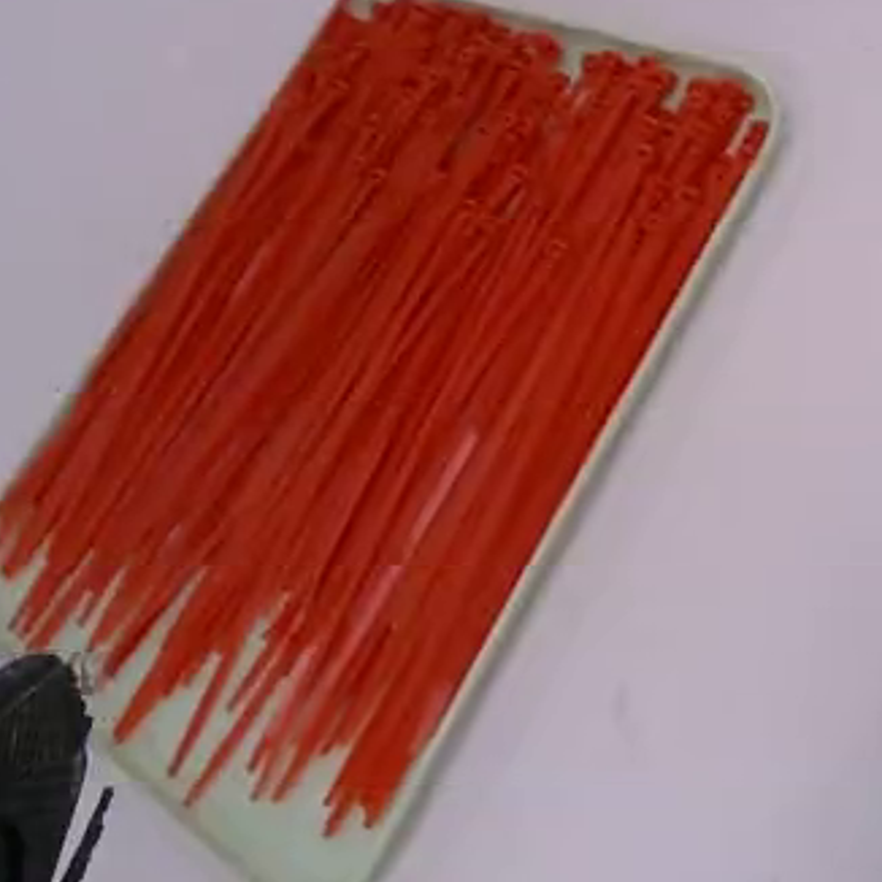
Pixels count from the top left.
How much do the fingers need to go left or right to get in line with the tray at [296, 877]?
left: 4.2 in
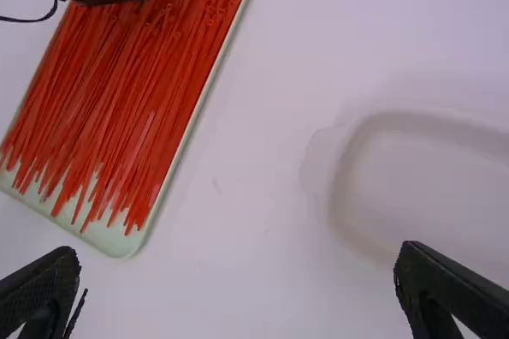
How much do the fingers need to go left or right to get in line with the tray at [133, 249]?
left: 4.5 in
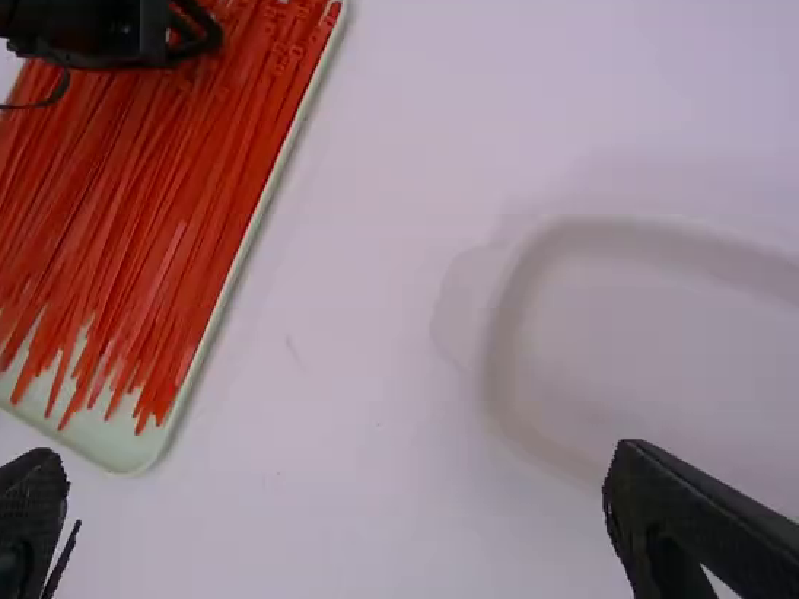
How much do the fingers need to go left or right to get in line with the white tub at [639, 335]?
right: 6.4 in
